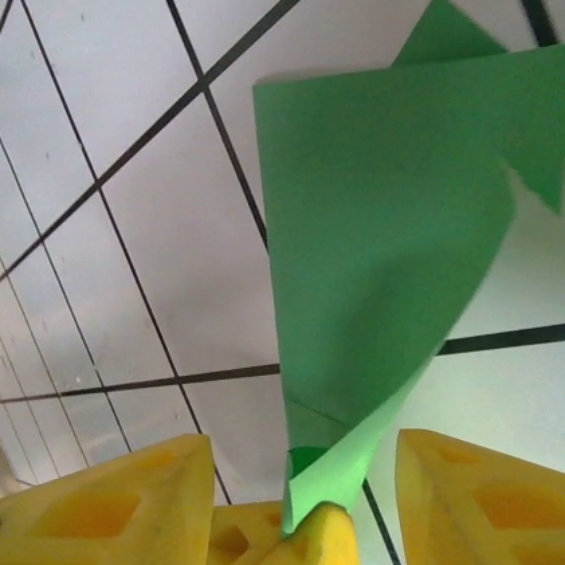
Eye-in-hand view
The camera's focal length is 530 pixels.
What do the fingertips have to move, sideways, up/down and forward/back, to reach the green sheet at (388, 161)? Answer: 2.2 centimeters to the right, 3.6 centimeters up and 6.3 centimeters forward, gripper frame.
